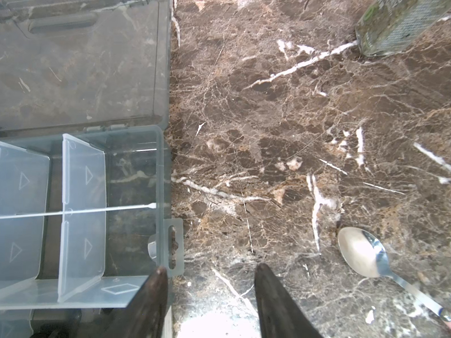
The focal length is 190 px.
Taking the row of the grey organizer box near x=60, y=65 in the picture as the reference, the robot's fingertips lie below it.
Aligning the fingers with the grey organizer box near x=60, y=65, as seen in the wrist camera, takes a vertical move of 8.7 cm up.
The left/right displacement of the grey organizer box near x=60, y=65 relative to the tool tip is 19.3 cm left.
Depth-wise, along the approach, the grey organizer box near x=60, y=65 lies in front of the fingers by 21.6 cm.
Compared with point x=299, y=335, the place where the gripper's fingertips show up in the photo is higher.
